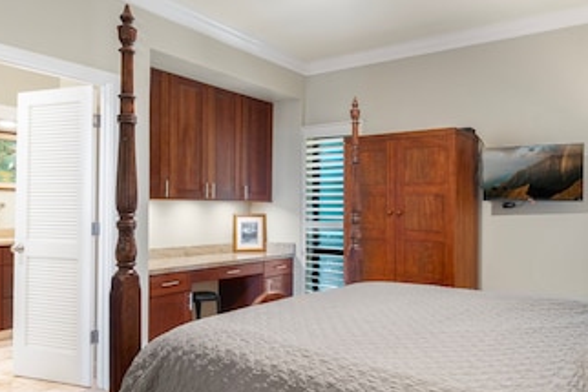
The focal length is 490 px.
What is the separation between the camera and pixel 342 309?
2.03m

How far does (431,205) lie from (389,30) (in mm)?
1551

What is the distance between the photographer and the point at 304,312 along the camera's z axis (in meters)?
1.94

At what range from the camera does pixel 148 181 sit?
13.1 ft

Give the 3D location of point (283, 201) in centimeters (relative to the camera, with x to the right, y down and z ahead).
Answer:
(-7, 7, 524)

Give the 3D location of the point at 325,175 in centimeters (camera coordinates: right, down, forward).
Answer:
(36, -20, 495)

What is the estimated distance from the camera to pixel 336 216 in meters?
4.82

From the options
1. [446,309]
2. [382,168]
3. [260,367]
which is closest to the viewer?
[260,367]

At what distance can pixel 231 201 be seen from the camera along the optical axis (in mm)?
5049

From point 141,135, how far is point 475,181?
2.61 meters

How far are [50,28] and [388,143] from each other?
7.88 ft

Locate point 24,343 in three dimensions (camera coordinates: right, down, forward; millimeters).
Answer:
(-1953, 1103, 3869)

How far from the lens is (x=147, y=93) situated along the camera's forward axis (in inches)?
148

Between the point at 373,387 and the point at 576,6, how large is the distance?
347cm

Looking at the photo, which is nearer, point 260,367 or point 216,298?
point 260,367

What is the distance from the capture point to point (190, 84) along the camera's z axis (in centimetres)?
448

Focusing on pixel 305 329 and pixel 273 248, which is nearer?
pixel 305 329

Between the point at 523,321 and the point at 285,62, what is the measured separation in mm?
3747

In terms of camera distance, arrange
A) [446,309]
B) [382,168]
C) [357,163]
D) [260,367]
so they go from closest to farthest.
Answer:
[260,367]
[446,309]
[357,163]
[382,168]

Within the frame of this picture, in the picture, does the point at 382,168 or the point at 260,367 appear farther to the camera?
the point at 382,168

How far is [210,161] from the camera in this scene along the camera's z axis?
4.67 meters

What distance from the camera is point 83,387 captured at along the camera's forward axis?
3569 mm

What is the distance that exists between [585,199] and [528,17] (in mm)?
1480
